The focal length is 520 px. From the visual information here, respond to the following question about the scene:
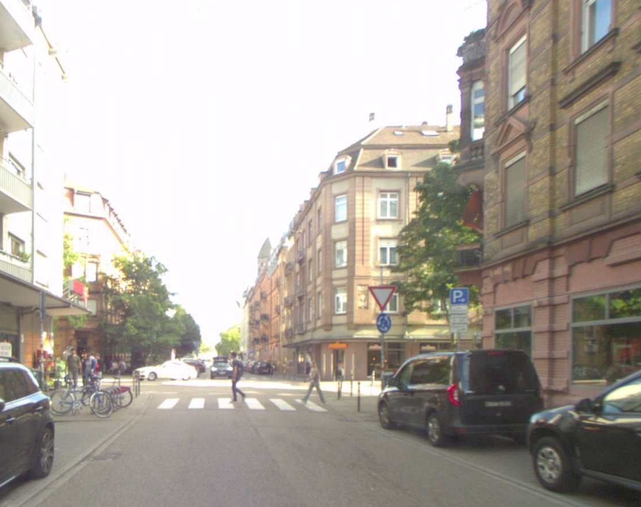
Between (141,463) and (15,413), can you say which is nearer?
(15,413)

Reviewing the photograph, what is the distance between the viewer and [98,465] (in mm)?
7468

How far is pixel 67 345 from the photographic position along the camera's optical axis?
45865 millimetres

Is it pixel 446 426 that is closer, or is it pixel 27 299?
pixel 446 426

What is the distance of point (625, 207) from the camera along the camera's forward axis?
1348 cm

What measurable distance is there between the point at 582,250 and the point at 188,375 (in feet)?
91.6

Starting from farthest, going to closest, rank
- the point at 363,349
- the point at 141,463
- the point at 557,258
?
the point at 363,349 → the point at 557,258 → the point at 141,463

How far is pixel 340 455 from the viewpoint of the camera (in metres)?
9.21

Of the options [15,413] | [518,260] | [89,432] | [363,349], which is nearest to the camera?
[15,413]

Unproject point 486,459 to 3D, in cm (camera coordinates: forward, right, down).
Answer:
(963, 287, 368)

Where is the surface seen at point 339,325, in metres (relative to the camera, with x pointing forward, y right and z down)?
(40.76, 1.08, 5.53)

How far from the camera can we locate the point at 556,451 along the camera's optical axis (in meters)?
6.95

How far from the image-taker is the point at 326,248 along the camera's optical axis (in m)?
42.8

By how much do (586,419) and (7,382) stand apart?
6.59 meters

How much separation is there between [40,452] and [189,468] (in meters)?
2.46

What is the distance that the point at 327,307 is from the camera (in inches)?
1633

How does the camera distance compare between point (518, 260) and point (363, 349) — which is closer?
point (518, 260)

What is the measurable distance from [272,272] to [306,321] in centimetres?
2955

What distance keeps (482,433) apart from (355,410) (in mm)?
8715

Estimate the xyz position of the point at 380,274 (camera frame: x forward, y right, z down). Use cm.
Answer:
(4115, 394, 179)

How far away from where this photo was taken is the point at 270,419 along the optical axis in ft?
47.4

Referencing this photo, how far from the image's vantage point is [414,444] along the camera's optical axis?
36.5 feet

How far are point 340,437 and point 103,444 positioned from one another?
5.31m
